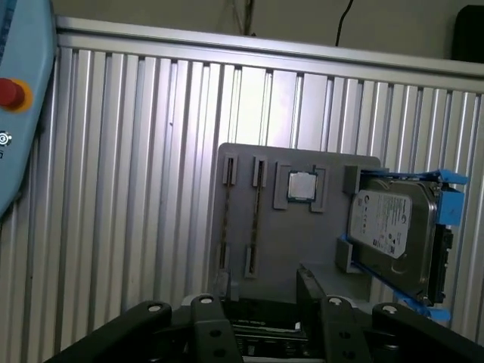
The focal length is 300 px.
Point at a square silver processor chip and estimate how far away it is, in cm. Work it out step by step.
Position in the image: (301, 190)
Endpoints: (301, 200), (303, 171)
Apparent span = √((303 - 301)² + (200 - 171)²) = 29 px
Physical span ≈ 3.5 cm
Depth = focal length · physical span / apparent span = 300 · 3.5 / 29 = 36.2 cm
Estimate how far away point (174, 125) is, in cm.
37.1
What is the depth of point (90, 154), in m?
0.37
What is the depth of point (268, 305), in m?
0.35
